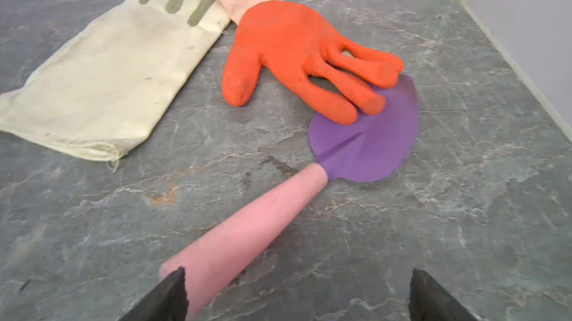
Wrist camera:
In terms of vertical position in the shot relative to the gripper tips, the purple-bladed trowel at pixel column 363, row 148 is further up.
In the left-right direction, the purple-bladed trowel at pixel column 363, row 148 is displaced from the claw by 1.9 in right.
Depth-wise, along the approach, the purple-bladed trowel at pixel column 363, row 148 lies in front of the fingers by 3.8 in.
